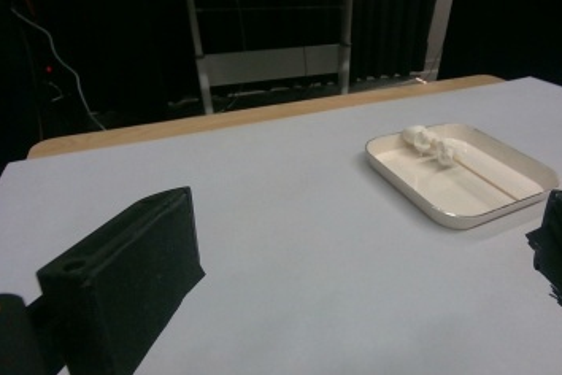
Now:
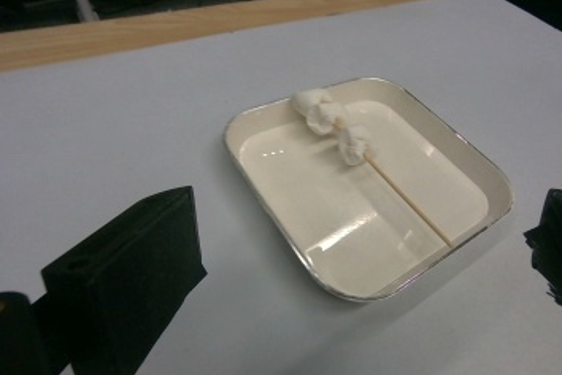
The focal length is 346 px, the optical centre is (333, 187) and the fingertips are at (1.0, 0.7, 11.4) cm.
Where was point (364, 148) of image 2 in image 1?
[453, 153]
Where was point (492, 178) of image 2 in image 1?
[543, 173]
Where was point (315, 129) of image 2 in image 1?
[418, 147]
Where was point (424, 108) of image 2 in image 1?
[490, 138]
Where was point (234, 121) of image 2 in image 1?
[371, 141]
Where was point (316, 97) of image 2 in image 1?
[419, 129]
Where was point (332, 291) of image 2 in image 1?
[440, 214]
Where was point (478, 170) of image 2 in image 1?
[533, 169]
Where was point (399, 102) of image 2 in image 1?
[472, 137]
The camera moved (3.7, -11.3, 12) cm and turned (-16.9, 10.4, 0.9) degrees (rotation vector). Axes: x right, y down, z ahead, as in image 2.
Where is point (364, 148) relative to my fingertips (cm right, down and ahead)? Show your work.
Match in image 1: (453, 153)
Lens distortion: small
Without the rotation = (453, 153) rotated by (16.9, -10.4, -0.9) degrees = (391, 46)
Shift in y = 46 - 148 = -102 px
Pixels from centre = 46 - 187 = -141 px
Depth = (focal length * move down - pixels from centre * move ahead) / shift = (346 * (-11.3) - (-141) * 12) / (-102) = (-3909.8 - (-1692)) / (-102) = -2217.8 / (-102) = 21.7 cm
Right of the camera = (x - centre x) * depth / focal length = (364 - 333) * 21.7 / 346 = 1.9 cm
Down from the camera = (y - centre y) * depth / focal length = (148 - 187) * 21.7 / 346 = -2.4 cm
Offset = (right, down, depth) - fingertips = (1.9, -2.4, 21.7) - (1.0, 0.7, 11.4) = (0.9, -3.1, 10.3) cm
Is that point where the fingertips would close? no
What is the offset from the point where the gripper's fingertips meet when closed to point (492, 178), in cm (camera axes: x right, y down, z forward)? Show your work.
Match in image 1: (543, 173)
Lens distortion: small
Without the rotation = (543, 173) rotated by (16.9, -10.4, -0.9) degrees = (472, 69)
Shift in y = 69 - 178 = -109 px
Pixels from centre = 69 - 187 = -118 px
Depth = (focal length * move down - pixels from centre * move ahead) / shift = (346 * (-11.3) - (-118) * 12) / (-109) = (-3909.8 - (-1416)) / (-109) = -2493.8 / (-109) = 22.9 cm
Right of the camera = (x - centre x) * depth / focal length = (492 - 333) * 22.9 / 346 = 10.5 cm
Down from the camera = (y - centre y) * depth / focal length = (178 - 187) * 22.9 / 346 = -0.6 cm
Offset = (right, down, depth) - fingertips = (10.5, -0.6, 22.9) - (1.0, 0.7, 11.4) = (9.5, -1.3, 11.5) cm
Is that point where the fingertips would close? no
